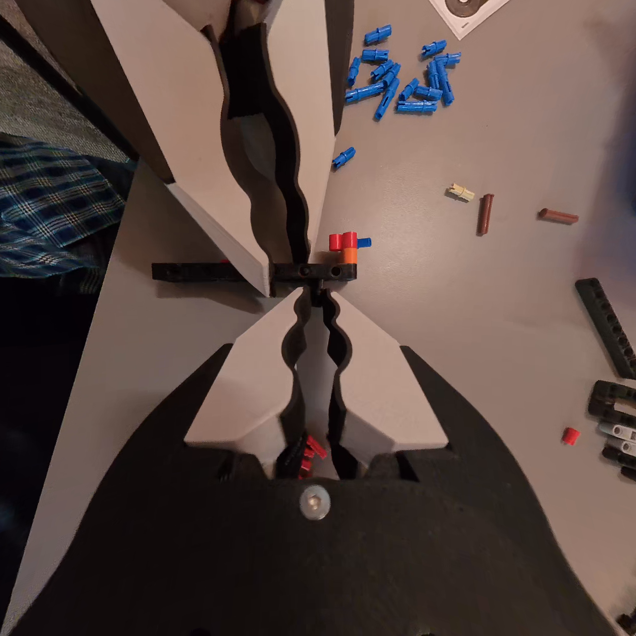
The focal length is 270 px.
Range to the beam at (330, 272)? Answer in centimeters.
around 13.9 centimeters
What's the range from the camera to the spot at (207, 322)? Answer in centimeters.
around 15.6 centimeters
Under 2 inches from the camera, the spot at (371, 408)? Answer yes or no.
no
